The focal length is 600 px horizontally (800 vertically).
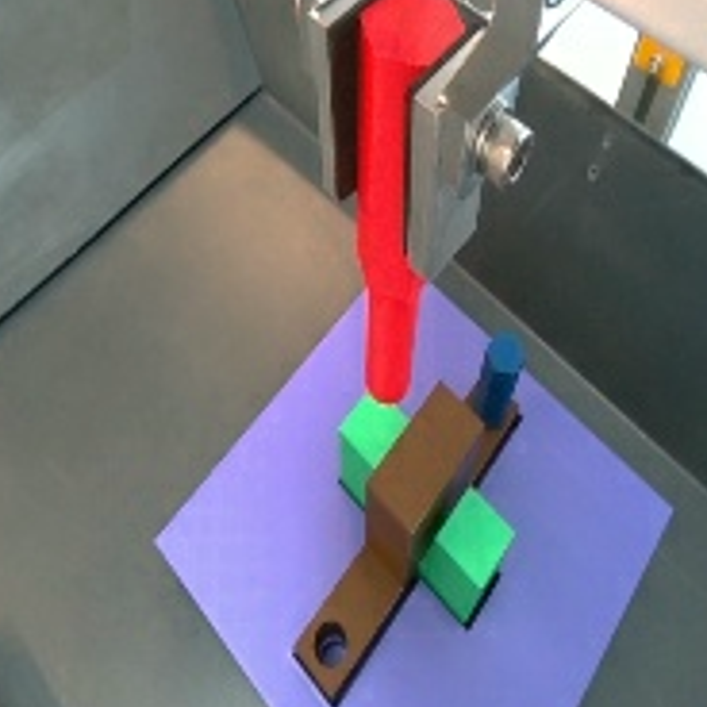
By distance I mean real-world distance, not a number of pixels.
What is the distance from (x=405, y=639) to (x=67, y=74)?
439 mm

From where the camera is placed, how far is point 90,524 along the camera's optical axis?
42.7cm

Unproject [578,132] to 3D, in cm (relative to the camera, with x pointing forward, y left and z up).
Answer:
(39.4, -15.0, 11.1)

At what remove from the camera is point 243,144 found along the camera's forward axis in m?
0.571

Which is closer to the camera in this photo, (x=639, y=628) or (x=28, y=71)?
(x=639, y=628)

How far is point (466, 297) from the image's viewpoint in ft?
1.668

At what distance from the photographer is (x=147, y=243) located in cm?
52.4

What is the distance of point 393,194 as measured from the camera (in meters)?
0.138

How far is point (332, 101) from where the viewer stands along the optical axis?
0.130 meters

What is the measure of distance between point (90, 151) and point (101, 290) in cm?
9.4

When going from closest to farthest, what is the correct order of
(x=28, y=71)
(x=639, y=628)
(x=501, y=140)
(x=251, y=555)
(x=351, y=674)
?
(x=501, y=140), (x=351, y=674), (x=251, y=555), (x=639, y=628), (x=28, y=71)

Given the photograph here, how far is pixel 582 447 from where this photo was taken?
387 millimetres

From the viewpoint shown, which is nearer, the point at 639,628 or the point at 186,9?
the point at 639,628

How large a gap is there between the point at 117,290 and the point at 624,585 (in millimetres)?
415

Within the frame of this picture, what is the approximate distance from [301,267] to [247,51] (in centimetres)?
19.4

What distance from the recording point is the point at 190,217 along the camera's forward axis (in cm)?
53.5

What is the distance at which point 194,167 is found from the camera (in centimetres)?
55.9

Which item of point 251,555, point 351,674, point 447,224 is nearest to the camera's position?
point 447,224

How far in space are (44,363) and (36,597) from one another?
142mm

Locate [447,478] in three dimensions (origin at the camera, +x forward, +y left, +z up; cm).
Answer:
(29.7, -4.7, -4.6)

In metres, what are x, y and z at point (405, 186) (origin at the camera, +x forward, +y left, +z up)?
(0.136, -0.012, 0.029)

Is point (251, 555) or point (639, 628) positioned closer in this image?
point (251, 555)

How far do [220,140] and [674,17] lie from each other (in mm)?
548
